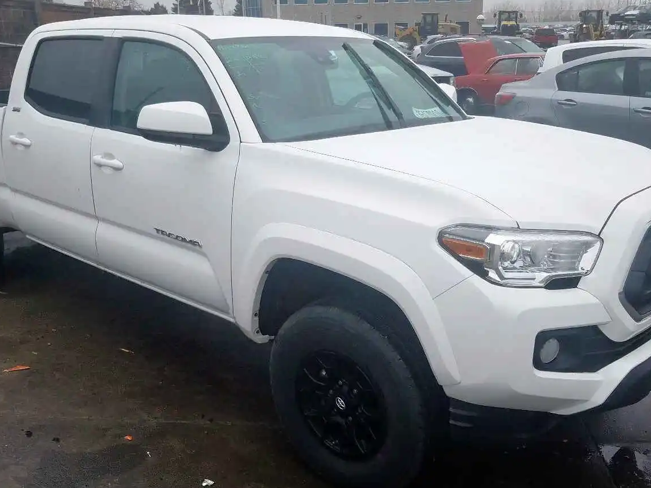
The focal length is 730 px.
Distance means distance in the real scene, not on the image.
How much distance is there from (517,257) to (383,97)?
159cm

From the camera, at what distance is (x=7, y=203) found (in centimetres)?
471

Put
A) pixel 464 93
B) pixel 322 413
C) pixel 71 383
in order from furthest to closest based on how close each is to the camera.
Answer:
pixel 464 93 > pixel 71 383 > pixel 322 413

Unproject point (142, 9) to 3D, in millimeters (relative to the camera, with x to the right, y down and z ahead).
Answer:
(-7479, -9520, 30133)

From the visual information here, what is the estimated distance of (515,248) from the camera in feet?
7.93

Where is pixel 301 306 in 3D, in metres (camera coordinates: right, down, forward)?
(-0.11, 0.28, 3.21)

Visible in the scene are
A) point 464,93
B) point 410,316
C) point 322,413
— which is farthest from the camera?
point 464,93

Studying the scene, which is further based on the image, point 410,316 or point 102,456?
point 102,456

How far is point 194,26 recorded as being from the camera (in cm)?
373

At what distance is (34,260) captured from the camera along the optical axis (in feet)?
20.3

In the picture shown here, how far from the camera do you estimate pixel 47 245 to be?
15.0 ft

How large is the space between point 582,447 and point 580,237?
1.41 metres

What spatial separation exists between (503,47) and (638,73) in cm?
943

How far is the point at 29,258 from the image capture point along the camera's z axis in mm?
6252

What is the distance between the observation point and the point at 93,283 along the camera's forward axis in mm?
5615

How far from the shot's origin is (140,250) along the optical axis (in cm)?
373

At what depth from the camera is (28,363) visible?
167 inches

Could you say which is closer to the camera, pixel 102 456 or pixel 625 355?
pixel 625 355

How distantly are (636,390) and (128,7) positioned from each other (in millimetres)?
31864

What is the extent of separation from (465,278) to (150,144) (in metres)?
1.88

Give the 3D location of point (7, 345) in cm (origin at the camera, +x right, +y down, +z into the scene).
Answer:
(-197, 63, 448)

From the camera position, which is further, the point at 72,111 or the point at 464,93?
the point at 464,93

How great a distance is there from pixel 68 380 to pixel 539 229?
280cm
